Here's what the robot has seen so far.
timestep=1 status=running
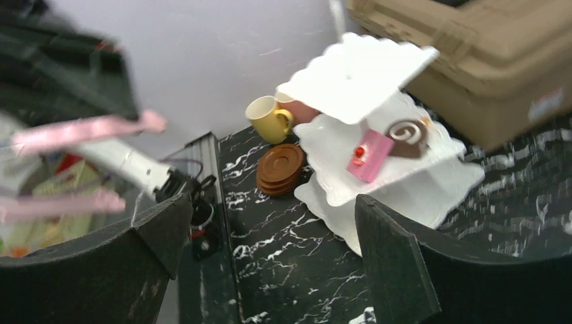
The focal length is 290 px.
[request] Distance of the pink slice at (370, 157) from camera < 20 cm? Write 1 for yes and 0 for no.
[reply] 0
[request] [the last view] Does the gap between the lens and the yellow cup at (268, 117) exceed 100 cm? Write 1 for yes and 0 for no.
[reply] 0
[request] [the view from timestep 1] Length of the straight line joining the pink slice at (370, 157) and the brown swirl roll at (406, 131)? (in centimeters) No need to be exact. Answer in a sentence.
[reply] A string stretched from the pink slice at (370, 157) to the brown swirl roll at (406, 131) would measure 7 cm.
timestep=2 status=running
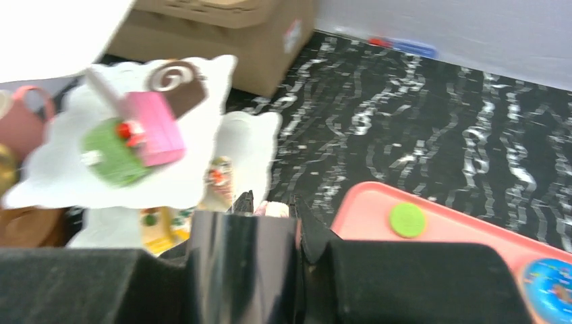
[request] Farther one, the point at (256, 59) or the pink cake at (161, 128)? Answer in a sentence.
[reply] Of the point at (256, 59) and the pink cake at (161, 128), the camera is farther from the point at (256, 59).
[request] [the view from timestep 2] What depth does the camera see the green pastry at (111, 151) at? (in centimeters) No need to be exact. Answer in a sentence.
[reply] The green pastry at (111, 151) is at a depth of 25 cm.
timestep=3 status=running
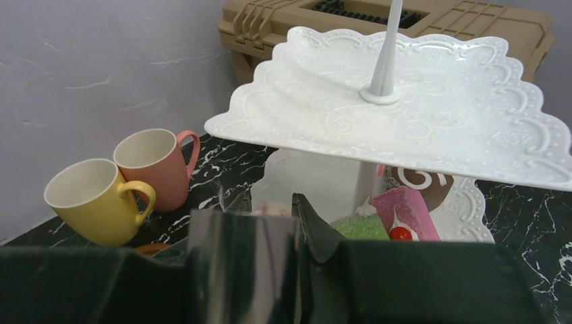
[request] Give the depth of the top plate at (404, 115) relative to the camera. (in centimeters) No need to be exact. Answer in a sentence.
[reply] The top plate at (404, 115) lies at roughly 15 cm from the camera.
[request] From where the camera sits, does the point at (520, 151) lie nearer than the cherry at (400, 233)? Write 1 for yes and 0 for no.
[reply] 1
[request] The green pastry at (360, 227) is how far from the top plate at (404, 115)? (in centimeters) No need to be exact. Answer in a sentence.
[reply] The green pastry at (360, 227) lies at a distance from the top plate at (404, 115) of about 8 cm.
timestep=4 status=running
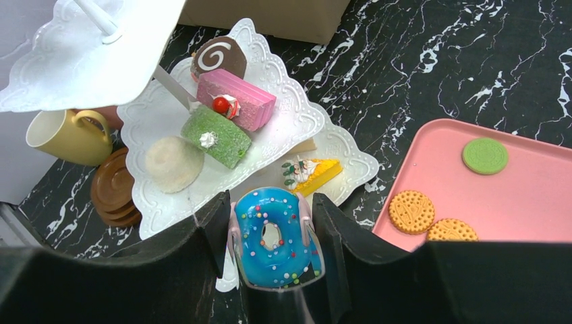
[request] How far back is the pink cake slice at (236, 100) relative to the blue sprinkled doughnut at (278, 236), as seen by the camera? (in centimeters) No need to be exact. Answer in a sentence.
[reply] The pink cake slice at (236, 100) is farther from the camera than the blue sprinkled doughnut at (278, 236) by 5 cm.
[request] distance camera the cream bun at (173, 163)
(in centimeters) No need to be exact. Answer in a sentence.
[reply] The distance between the camera and the cream bun at (173, 163) comes out to 27 cm.
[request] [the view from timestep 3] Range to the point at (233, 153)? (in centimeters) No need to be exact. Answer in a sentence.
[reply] The image puts the point at (233, 153) at a depth of 52 cm.
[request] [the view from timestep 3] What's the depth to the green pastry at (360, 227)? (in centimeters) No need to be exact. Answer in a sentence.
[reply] The estimated depth of the green pastry at (360, 227) from the camera is 19 cm.
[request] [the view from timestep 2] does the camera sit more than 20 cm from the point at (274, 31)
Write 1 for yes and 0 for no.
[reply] 1
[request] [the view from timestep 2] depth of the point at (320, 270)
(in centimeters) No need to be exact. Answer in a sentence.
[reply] The distance between the lens and the point at (320, 270) is 4 cm.
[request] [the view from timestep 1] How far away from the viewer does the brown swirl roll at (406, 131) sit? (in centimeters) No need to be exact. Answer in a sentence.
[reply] In camera coordinates, the brown swirl roll at (406, 131) has a depth of 40 cm.
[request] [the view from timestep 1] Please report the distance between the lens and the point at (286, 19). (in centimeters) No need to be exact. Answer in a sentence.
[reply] Along the camera's viewing axis, the point at (286, 19) is 72 cm out.
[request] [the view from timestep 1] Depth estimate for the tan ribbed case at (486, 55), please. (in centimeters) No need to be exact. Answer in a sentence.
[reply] The tan ribbed case at (486, 55) has a depth from the camera of 39 cm.
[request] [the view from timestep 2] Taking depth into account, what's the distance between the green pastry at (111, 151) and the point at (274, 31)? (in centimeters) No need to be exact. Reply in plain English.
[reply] Straight-line distance, the green pastry at (111, 151) to the point at (274, 31): 28 cm.
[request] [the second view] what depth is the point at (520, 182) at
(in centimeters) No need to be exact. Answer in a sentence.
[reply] The z-distance from the camera to the point at (520, 182) is 37 cm.
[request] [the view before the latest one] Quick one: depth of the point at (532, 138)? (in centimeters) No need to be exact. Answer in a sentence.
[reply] The estimated depth of the point at (532, 138) from the camera is 12 cm.
